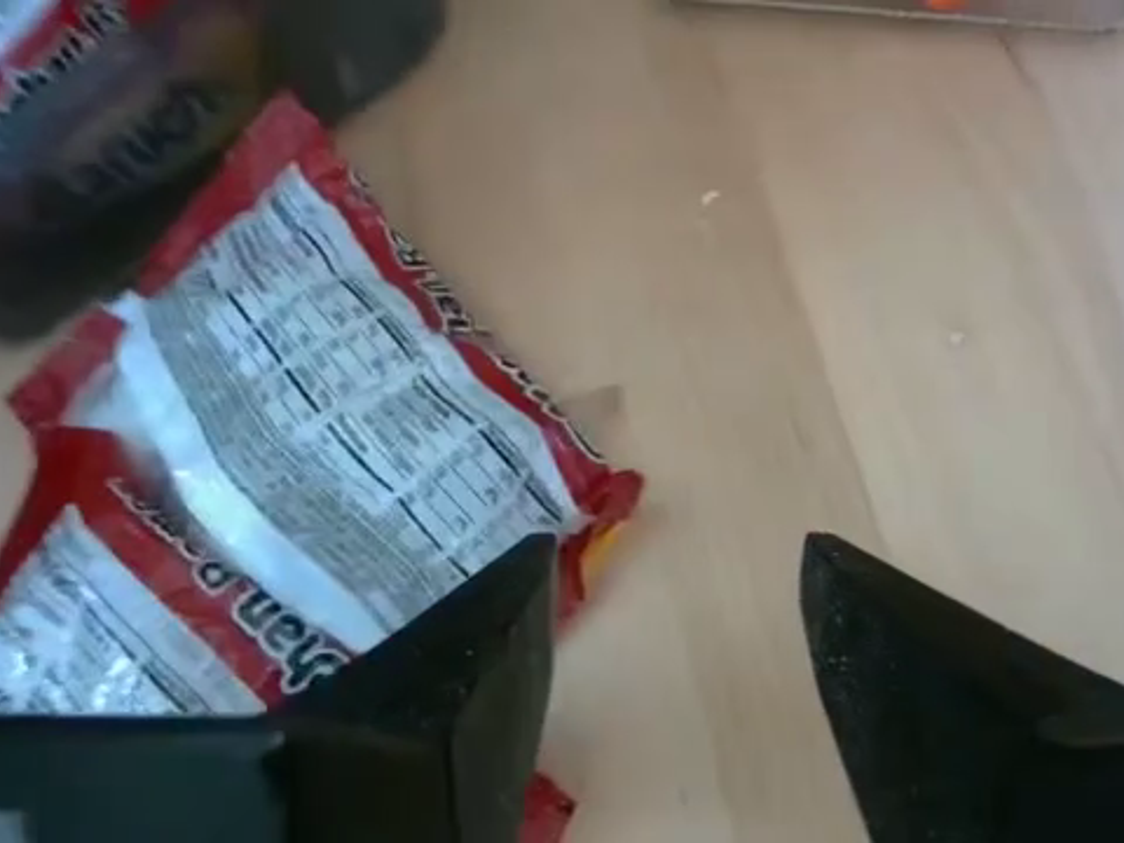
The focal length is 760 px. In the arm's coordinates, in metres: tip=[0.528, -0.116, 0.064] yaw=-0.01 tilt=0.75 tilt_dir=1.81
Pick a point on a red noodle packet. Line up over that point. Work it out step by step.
Red noodle packet: pixel (331, 469)
Going straight down, the gripper lands at: (718, 617)
Error right in the image: about -0.074 m
Error up in the image: about 0.027 m
Image right, in the arm's axes = (cos(yaw), sin(yaw)) = (cos(-0.01), sin(-0.01)) = (1.000, -0.010)
Image up, in the arm's axes = (-sin(yaw), cos(yaw)) = (0.010, 1.000)
Move = error right * image right + error up * image up = -0.074 * (1.000, -0.010) + 0.027 * (0.010, 1.000) = (-0.074, 0.028) m
Target = tip + move = (0.528, -0.116) + (-0.074, 0.028) = (0.454, -0.088) m
Distance to move = sqrt((-0.074)^2 + 0.028^2) = 0.079 m
Already lined up (within 0.02 m)? 0.079 >= 0.02, so no
